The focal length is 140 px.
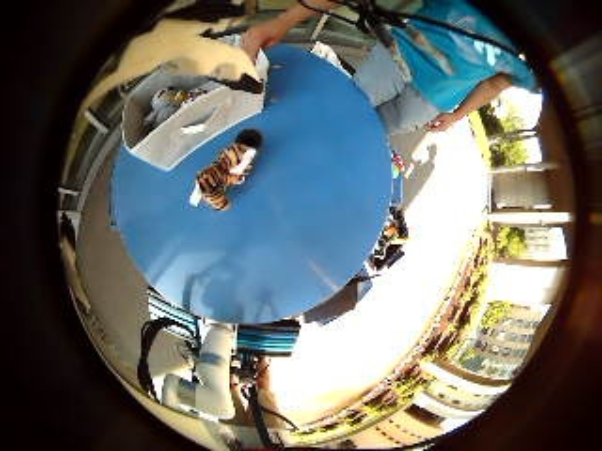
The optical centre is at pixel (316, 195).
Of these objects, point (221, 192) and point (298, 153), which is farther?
point (298, 153)

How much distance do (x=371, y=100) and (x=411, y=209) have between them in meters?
1.71

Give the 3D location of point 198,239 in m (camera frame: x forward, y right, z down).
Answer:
(0.297, -0.298, 0.081)

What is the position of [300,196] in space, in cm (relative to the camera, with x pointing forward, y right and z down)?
(39.4, -3.8, -3.3)

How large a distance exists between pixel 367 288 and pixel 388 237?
20.73 inches

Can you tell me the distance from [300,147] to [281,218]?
0.698 feet

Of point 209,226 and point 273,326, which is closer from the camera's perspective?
point 209,226

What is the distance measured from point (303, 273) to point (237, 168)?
1.082 ft

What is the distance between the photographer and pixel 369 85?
43.0cm

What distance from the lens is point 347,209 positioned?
44.7cm

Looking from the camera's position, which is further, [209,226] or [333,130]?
[333,130]

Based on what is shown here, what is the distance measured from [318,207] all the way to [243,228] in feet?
0.71

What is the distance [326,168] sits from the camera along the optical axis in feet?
1.38

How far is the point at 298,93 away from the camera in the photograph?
1.271 ft

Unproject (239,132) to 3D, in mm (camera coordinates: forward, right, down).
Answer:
(330, -202, -207)

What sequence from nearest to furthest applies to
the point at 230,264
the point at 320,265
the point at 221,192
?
the point at 221,192 → the point at 230,264 → the point at 320,265

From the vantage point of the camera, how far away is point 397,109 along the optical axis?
0.48 meters

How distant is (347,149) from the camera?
0.45 meters

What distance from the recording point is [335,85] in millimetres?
440

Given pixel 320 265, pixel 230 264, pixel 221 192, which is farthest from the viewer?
pixel 320 265

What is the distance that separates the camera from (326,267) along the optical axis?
1.377 feet

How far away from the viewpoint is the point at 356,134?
464 mm

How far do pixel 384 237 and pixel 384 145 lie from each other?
3.010 ft
